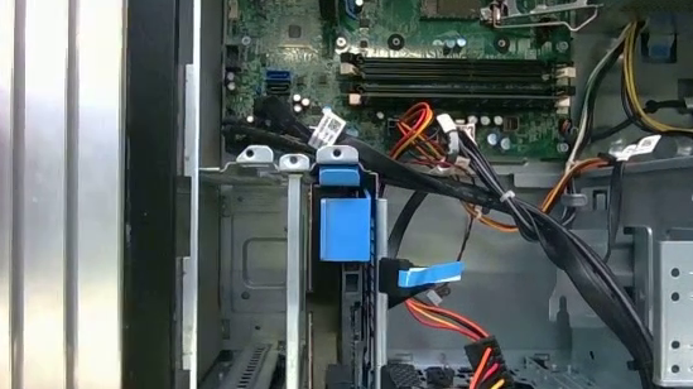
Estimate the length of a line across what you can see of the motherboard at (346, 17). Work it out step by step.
True size ~ 23.2 cm
Edge pixels: (226, 15), (565, 23)
Size in the image = sqrt((565 - 226)**2 + (23 - 15)**2) = 339 px
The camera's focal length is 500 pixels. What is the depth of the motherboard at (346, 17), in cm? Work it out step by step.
Depth = focal length * true size / size in the image = 500 * 23.2 / 339 = 34.2 cm
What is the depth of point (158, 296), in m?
0.191
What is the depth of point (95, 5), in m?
0.368
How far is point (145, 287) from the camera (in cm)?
19.1
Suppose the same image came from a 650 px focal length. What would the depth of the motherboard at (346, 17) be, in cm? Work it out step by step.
Depth = focal length * true size / size in the image = 650 * 23.2 / 339 = 44.5 cm
